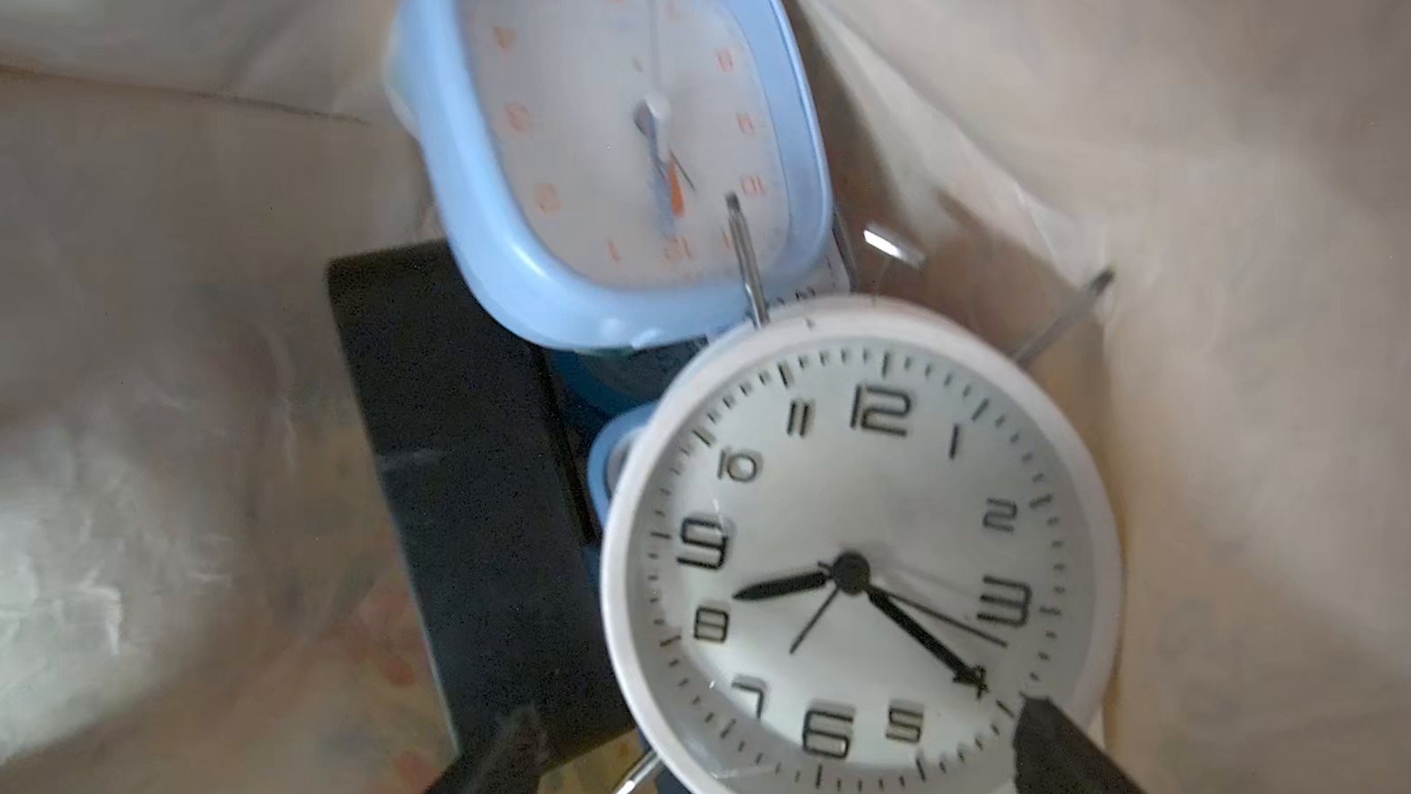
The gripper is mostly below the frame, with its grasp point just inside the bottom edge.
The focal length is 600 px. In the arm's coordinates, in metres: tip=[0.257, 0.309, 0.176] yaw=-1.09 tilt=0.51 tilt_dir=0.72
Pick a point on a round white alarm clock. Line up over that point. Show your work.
Round white alarm clock: at (859, 577)
Spot straight below the gripper: (787, 671)
Offset right in the image ≈ 0.014 m
Offset up in the image ≈ 0.019 m
Image right, in the arm's axes = (cos(yaw), sin(yaw)) = (cos(-1.09), sin(-1.09)) = (0.462, -0.887)
Image up, in the arm's axes = (-sin(yaw), cos(yaw)) = (0.887, 0.462)
Move = offset right × image right + offset up × image up = 0.014 × (0.462, -0.887) + 0.019 × (0.887, 0.462) = (0.023, -0.004) m
New position = tip + move = (0.257, 0.309) + (0.023, -0.004) = (0.280, 0.305) m
Distance to move = √(0.023² + (-0.004)²) = 0.023 m
Lined up already (within 0.02 m)? 0.023 ≥ 0.02, so no
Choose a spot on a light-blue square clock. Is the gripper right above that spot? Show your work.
Light-blue square clock: at (617, 116)
Spot straight below the gripper: (787, 671)
Offset right in the image ≈ -0.038 m
Offset up in the image ≈ 0.111 m
Image right, in the arm's axes = (cos(yaw), sin(yaw)) = (cos(-1.09), sin(-1.09)) = (0.462, -0.887)
Image up, in the arm's axes = (-sin(yaw), cos(yaw)) = (0.887, 0.462)
Move = offset right × image right + offset up × image up = -0.038 × (0.462, -0.887) + 0.111 × (0.887, 0.462) = (0.081, 0.085) m
New position = tip + move = (0.257, 0.309) + (0.081, 0.085) = (0.338, 0.394) m
Distance to move = √(0.081² + 0.085²) = 0.117 m
Lined up (within 0.02 m)? 0.117 ≥ 0.02, so no
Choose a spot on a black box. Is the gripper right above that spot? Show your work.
Black box: at (469, 478)
Spot straight below the gripper: (787, 671)
Offset right in the image ≈ -0.089 m
Offset up in the image ≈ 0.035 m
Image right, in the arm's axes = (cos(yaw), sin(yaw)) = (cos(-1.09), sin(-1.09)) = (0.462, -0.887)
Image up, in the arm's axes = (-sin(yaw), cos(yaw)) = (0.887, 0.462)
Move = offset right × image right + offset up × image up = -0.089 × (0.462, -0.887) + 0.035 × (0.887, 0.462) = (-0.010, 0.095) m
New position = tip + move = (0.257, 0.309) + (-0.010, 0.095) = (0.247, 0.404) m
Distance to move = √((-0.010)² + 0.095²) = 0.096 m
Lined up (within 0.02 m)? 0.096 ≥ 0.02, so no
